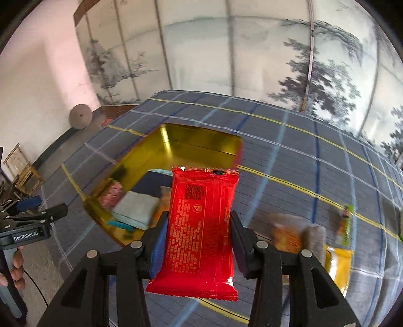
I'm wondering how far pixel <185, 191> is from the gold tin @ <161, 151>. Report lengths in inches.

8.8 inches

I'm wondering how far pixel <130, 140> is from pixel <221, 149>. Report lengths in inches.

9.4 inches

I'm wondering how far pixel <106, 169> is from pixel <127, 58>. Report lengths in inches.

53.9 inches

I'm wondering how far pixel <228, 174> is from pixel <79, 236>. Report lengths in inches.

10.6 inches

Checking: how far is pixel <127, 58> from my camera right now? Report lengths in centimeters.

103.4 centimeters

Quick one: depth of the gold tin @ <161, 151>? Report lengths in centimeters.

32.3 centimeters

